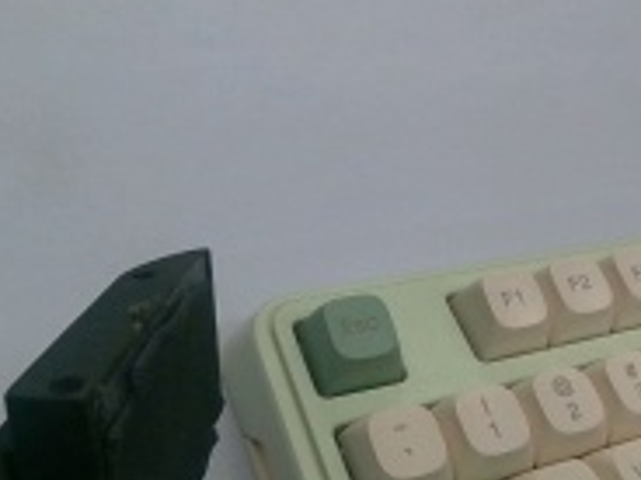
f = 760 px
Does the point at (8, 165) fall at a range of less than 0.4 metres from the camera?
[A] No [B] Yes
B

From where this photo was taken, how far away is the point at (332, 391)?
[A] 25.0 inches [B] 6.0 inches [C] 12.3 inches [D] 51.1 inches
B

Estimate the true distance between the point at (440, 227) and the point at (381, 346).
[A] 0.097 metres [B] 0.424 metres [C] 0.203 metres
A

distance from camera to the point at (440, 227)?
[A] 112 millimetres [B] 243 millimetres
B

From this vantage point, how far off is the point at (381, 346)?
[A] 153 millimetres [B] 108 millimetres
A

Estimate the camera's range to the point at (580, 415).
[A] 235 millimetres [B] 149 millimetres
B

